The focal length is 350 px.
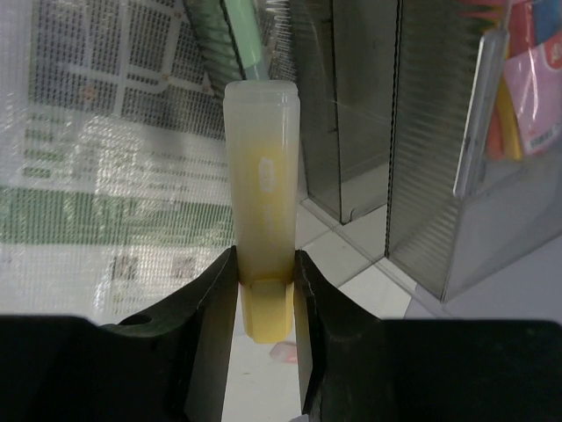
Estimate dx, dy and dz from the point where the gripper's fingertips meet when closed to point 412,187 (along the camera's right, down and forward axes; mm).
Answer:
(78, -32, 37)

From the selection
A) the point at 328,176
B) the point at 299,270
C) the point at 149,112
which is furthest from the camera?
the point at 328,176

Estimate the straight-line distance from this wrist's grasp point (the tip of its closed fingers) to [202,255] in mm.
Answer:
162

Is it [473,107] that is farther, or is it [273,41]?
[273,41]

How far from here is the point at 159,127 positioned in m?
0.228

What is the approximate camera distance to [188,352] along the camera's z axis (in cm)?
6.3

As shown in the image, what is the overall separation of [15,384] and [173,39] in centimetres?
22.0

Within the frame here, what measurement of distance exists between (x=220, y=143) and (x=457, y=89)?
0.165 m

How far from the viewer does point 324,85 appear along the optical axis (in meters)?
0.231

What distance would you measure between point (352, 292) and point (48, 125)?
360 millimetres

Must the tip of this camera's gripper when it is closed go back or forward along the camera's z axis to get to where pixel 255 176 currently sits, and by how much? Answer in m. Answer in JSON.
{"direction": "back", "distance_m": 0.030}

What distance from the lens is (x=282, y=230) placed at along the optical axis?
0.129 meters

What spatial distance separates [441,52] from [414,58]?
0.015 metres

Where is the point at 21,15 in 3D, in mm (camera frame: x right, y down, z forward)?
(-130, -100, 170)

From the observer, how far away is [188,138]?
242 mm

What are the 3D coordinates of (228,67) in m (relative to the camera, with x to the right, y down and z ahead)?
(-0.022, -0.061, 0.141)

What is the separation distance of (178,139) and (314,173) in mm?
115

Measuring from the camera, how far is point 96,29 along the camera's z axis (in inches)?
7.37

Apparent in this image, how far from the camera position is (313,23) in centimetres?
21.3

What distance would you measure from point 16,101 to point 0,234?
0.274ft

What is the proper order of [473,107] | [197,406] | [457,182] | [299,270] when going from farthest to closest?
[457,182] → [473,107] → [299,270] → [197,406]

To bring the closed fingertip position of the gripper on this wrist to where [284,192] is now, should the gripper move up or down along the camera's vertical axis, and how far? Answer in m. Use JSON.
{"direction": "up", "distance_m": 0.025}

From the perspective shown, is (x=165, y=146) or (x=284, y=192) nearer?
(x=284, y=192)

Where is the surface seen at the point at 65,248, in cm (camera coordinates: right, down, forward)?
(-14.9, 2.2, 23.5)

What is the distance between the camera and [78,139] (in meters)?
0.208

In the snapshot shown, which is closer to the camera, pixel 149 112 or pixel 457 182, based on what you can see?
pixel 457 182

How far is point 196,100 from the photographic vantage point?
0.761ft
